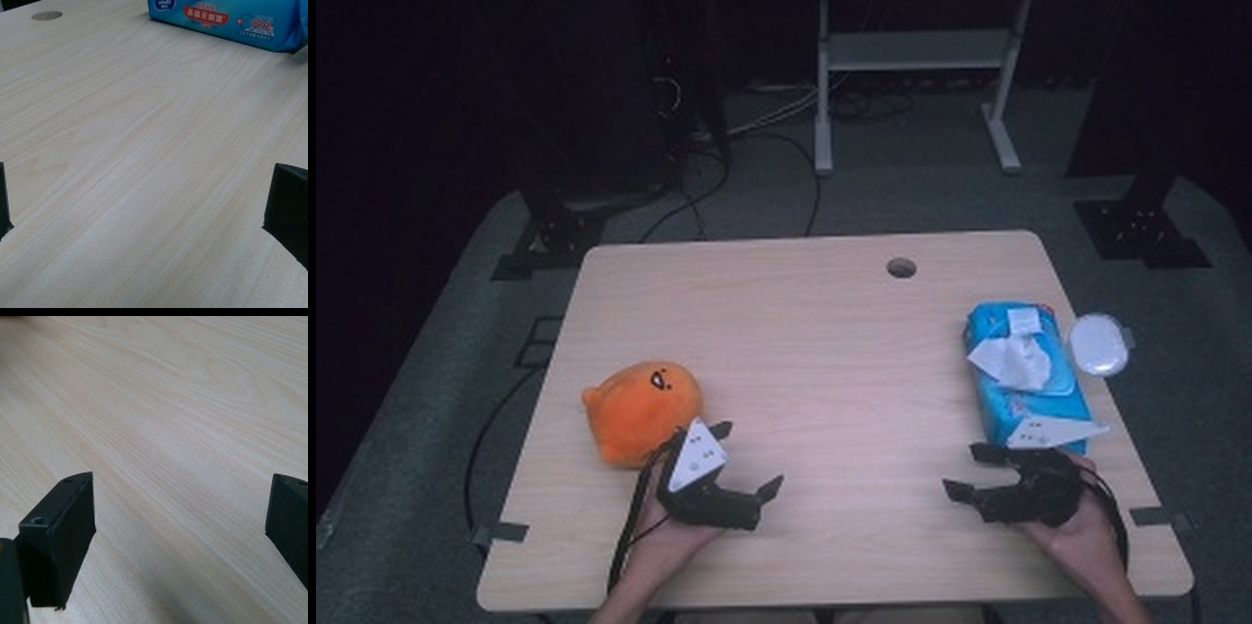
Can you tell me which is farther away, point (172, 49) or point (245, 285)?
Point (172, 49).

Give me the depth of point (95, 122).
22.5 cm.

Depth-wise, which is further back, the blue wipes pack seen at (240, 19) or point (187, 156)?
The blue wipes pack seen at (240, 19).

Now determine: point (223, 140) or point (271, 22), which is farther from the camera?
Point (271, 22).

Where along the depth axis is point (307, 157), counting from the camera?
20.8 cm.

